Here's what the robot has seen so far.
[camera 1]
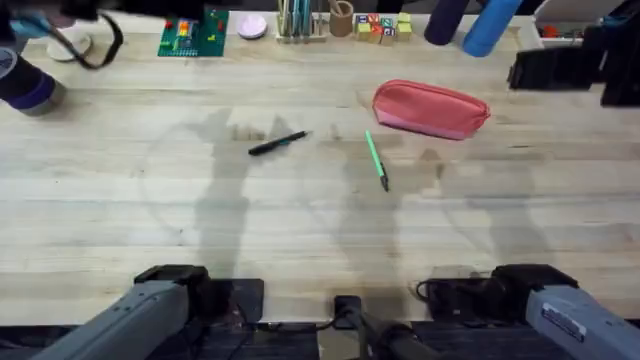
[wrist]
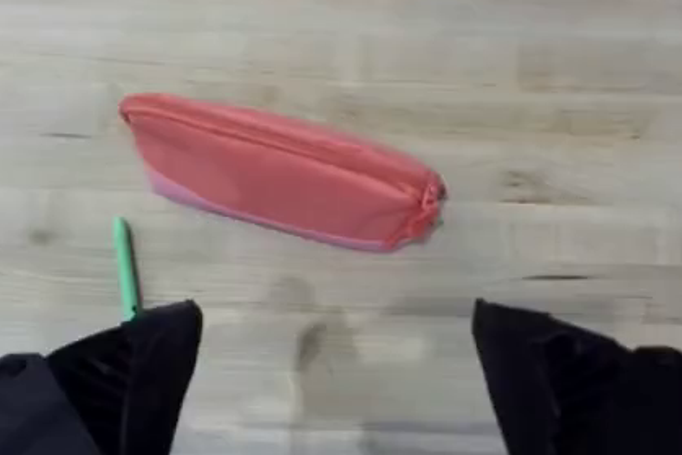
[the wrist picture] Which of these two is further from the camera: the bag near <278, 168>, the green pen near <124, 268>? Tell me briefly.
The green pen, it's more distant.

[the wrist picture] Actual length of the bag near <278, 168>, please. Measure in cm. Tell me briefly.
It measures roughly 21.6 cm.

